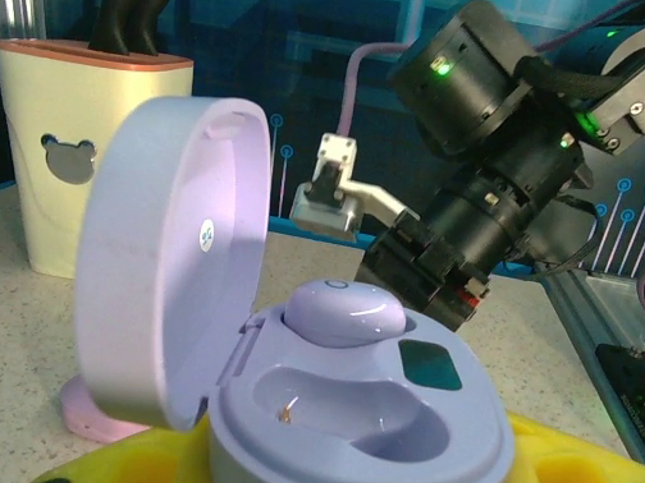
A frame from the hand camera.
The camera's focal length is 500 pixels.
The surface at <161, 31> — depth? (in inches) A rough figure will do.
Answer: About 26 in.
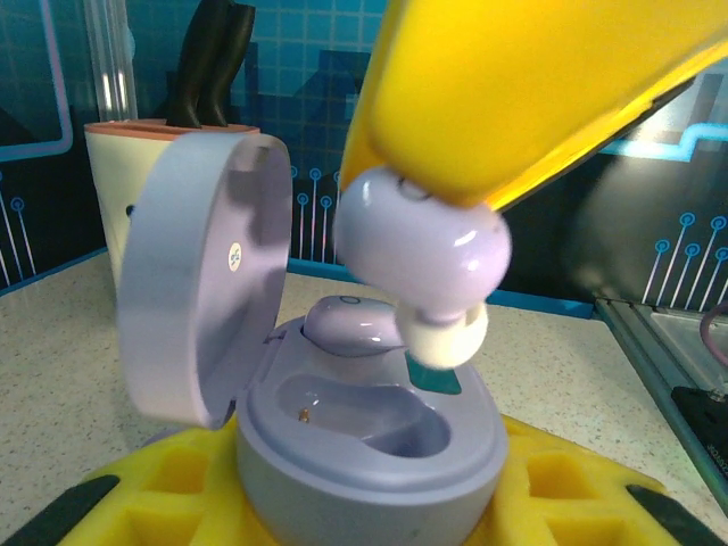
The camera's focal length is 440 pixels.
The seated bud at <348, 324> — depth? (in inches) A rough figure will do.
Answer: About 3 in.
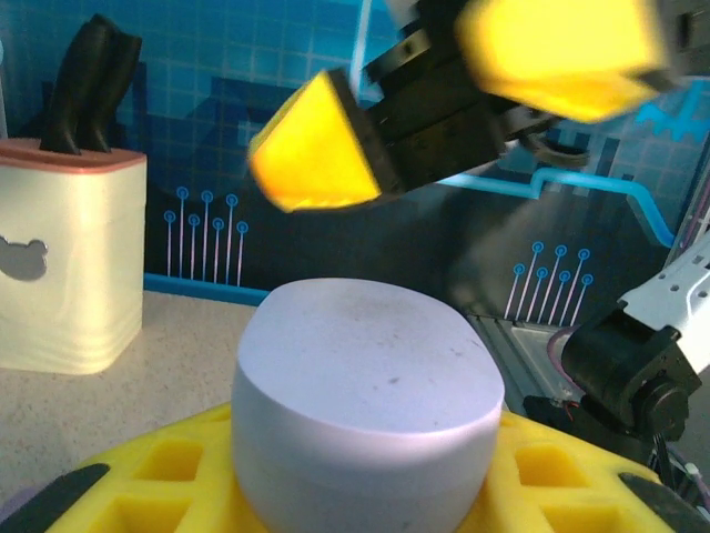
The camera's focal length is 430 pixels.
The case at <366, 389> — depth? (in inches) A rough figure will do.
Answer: About 2 in.
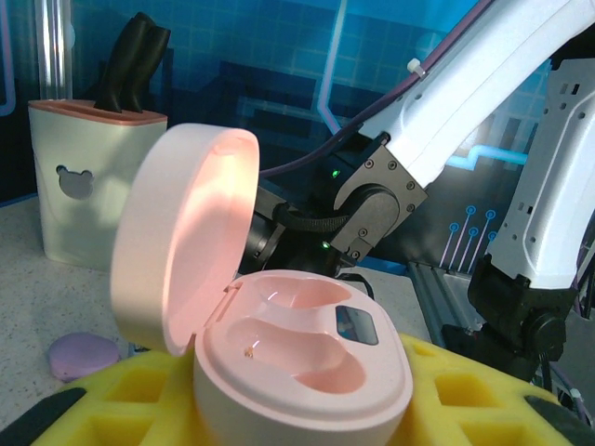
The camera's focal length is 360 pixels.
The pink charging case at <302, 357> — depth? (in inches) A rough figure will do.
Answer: About 3 in.
